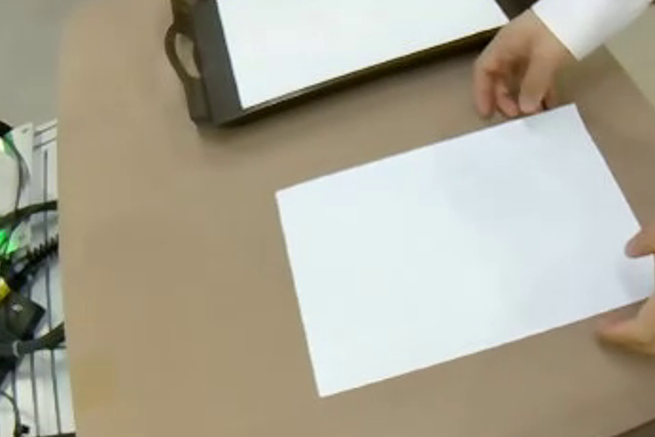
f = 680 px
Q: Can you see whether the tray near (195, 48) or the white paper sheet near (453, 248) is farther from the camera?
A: tray
